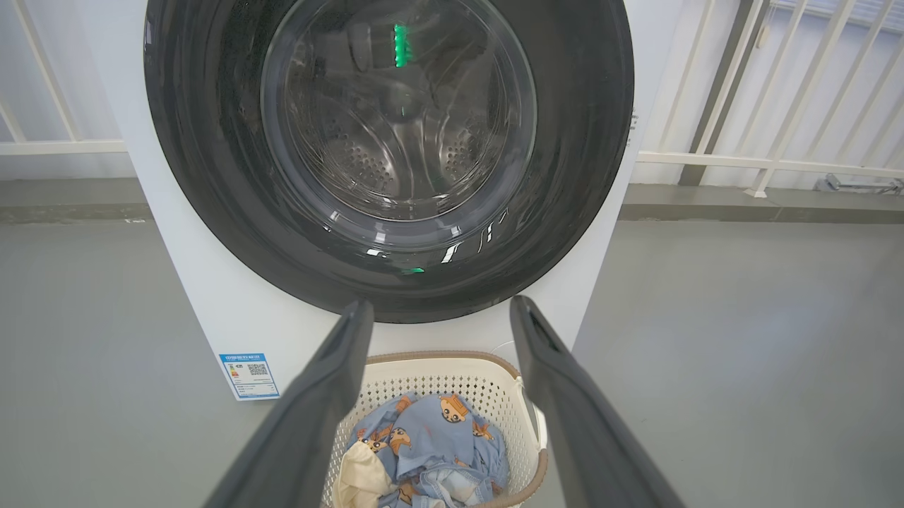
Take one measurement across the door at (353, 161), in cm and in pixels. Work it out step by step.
Actual span ≈ 46.6 cm
Edge pixels: (169, 161), (620, 161)
Apparent span = 620 - 169 = 451 px
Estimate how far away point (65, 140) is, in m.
1.065
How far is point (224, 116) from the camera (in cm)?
33.9
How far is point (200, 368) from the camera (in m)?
0.640
